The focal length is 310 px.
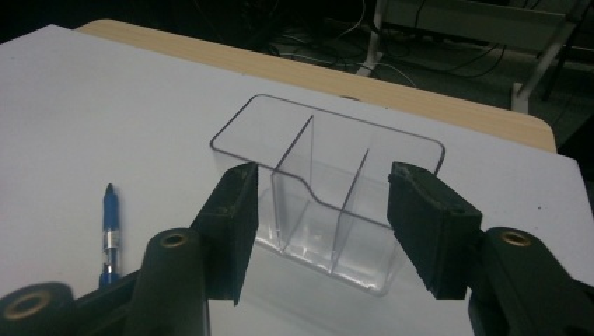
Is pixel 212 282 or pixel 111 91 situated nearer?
pixel 212 282

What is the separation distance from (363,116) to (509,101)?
1.47 meters

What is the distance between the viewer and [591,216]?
0.870ft

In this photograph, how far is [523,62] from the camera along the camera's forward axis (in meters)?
1.71

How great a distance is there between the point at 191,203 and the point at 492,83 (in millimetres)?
1771

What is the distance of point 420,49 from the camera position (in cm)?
181.9

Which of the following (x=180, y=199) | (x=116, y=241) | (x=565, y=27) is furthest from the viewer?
(x=565, y=27)

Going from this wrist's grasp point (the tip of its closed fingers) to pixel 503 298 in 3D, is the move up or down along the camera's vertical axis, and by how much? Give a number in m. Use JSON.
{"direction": "down", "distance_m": 0.017}

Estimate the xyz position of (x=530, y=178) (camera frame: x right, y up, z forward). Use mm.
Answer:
(227, -11, 294)

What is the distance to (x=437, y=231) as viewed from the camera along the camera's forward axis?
2.84 inches

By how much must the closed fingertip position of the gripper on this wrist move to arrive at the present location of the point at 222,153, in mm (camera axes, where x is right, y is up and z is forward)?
(-56, 16, 81)

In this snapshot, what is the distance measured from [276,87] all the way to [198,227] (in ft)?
1.16

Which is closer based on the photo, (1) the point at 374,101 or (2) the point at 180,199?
(2) the point at 180,199

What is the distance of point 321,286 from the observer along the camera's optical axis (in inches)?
8.84

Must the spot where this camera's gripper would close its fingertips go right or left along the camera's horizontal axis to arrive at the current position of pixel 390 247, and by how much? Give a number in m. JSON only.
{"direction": "right", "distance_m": 0.044}

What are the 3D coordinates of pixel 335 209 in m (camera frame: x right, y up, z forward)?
(0.021, -0.023, 0.165)

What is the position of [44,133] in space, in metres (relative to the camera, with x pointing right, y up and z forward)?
(-0.285, 0.038, 0.341)

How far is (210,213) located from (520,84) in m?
1.90

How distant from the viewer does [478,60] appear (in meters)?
1.72

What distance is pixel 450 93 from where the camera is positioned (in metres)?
1.51

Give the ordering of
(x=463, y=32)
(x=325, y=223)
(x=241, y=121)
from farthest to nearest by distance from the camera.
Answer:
(x=463, y=32)
(x=241, y=121)
(x=325, y=223)

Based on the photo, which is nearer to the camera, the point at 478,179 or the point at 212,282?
the point at 212,282

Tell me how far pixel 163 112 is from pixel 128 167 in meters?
0.09

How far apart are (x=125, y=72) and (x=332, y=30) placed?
5.152ft

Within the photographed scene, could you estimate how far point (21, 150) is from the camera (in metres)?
0.32

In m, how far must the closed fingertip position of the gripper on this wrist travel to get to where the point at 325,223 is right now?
0.07

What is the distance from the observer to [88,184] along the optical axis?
0.29 metres
